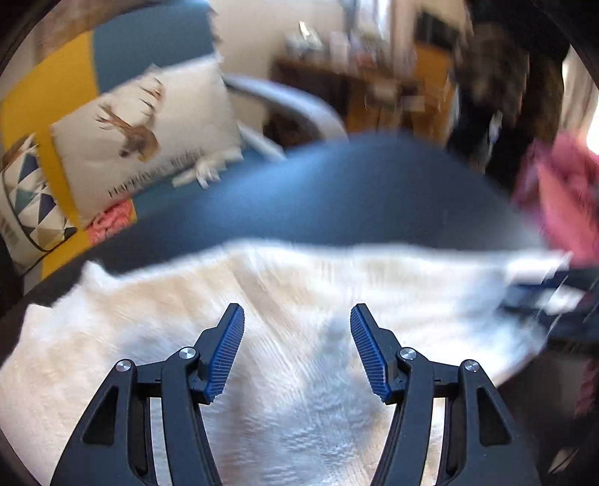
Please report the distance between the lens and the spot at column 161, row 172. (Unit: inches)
Roughly 17.5 in from the viewpoint.
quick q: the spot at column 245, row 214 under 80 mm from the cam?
no
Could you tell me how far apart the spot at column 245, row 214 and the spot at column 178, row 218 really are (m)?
I'd say 0.062 m.
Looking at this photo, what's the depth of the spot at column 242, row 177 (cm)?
20.9 cm.
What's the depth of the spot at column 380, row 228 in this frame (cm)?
17.3 cm, roughly.
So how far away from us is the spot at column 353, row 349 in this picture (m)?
The camera is 0.116 m from the spot at column 353, row 349.
